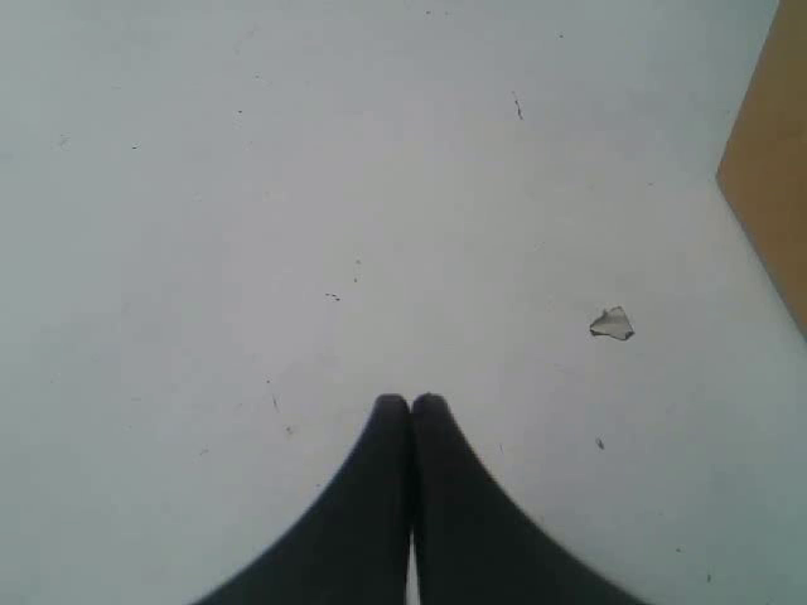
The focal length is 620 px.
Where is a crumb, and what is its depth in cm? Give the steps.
Location: (612, 323)
Opposite edges: (592, 323), (631, 323)
Apparent size = 631 - 592 = 39 px
Physical size: about 1.9 cm
Distance from the camera = focal length * physical size / apparent size = 620 * 1.9 / 39 = 30.2 cm
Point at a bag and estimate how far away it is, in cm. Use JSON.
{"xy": [772, 165], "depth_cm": 31.6}
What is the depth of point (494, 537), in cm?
7.1
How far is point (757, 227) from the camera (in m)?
0.336
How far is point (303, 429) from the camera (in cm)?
27.0
